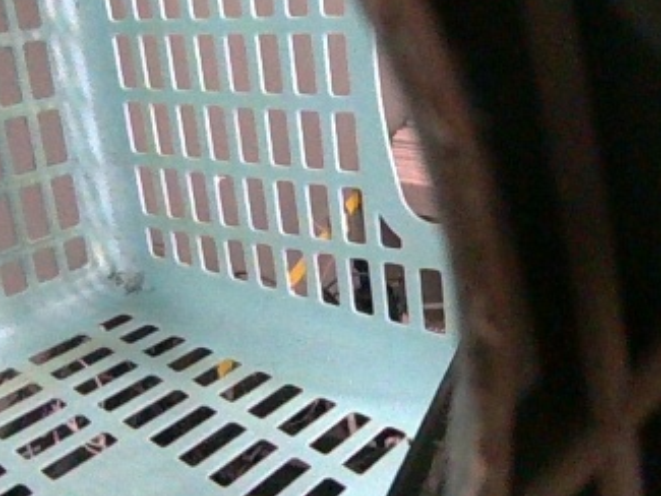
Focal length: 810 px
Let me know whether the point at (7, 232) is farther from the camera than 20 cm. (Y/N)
Y
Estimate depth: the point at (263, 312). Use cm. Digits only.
32.9
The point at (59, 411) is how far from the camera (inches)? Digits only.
12.2
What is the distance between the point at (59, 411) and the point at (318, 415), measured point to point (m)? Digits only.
0.093
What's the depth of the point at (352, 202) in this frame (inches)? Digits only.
11.0
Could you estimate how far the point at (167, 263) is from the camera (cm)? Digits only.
35.9
